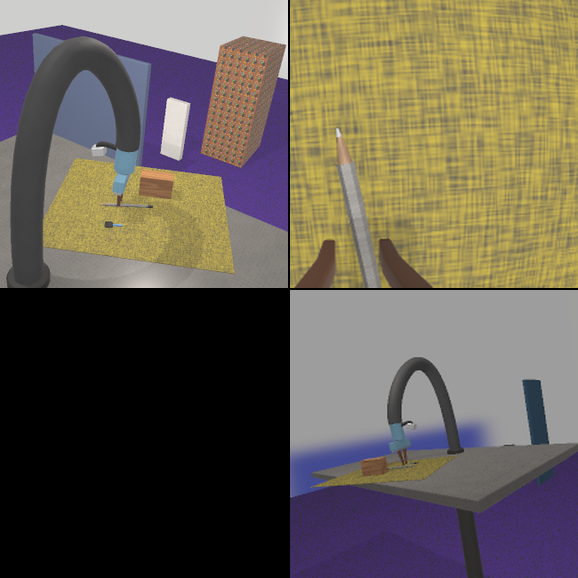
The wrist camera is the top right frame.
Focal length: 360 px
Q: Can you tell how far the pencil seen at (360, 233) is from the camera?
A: It's about 6.1 inches away.
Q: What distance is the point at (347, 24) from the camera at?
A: Approximately 6.0 inches.
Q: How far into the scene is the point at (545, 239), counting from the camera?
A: 7.3 inches or so.
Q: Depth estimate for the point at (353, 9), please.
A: Looks like 6.0 inches.
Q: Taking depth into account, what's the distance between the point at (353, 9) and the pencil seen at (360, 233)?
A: Estimated: 4.0 inches.
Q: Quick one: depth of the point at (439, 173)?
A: Estimated at 6.6 inches.
